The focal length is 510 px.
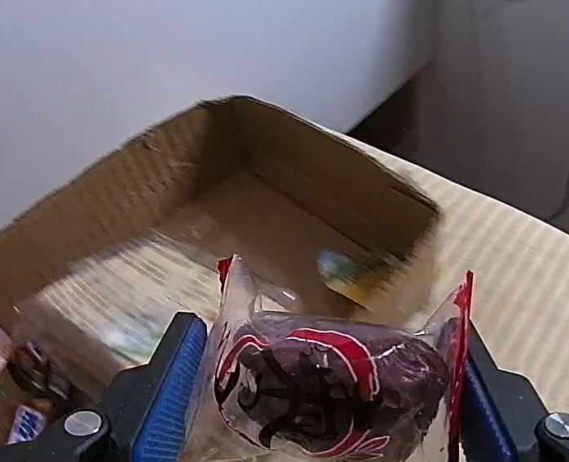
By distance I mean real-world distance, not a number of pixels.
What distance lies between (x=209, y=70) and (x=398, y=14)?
0.27m

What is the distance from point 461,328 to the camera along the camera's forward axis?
0.320ft

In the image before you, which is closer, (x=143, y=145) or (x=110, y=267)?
(x=110, y=267)

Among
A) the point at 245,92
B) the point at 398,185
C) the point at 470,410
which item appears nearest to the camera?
the point at 470,410

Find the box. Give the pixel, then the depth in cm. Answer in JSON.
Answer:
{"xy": [117, 189], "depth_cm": 29.0}

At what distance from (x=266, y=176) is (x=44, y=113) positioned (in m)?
0.15

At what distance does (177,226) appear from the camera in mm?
313

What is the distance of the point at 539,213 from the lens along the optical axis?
25.35 inches

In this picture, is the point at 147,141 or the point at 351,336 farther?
the point at 147,141

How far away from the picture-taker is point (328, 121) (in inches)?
21.02

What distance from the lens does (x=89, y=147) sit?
33.7cm

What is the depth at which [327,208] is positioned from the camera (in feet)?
0.96

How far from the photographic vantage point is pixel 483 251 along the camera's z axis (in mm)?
269

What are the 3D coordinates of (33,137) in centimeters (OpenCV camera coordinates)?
(-16.6, -5.9, 30.0)

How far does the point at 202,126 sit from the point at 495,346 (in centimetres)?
21.2

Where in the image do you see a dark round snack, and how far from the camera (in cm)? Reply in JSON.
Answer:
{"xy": [327, 389], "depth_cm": 8.8}

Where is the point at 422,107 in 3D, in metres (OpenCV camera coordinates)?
(0.198, -0.178, 0.696)

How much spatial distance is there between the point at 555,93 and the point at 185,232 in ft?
1.54

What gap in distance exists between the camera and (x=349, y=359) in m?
0.09
